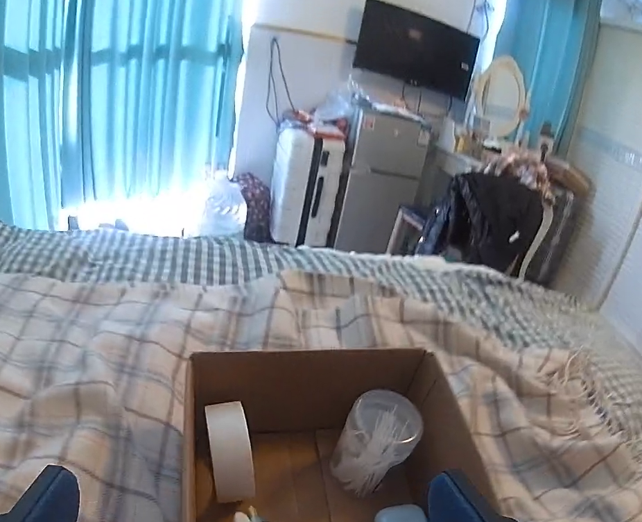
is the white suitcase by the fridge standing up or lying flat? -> It's standing upright.
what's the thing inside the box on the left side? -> It's a roll of white tape standing on its edge.
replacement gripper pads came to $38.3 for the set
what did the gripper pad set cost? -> $38.3
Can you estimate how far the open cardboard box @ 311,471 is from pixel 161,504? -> roughly 15 centimetres
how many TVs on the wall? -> one
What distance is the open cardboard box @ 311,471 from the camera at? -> Roughly 36 centimetres from the viewpoint.
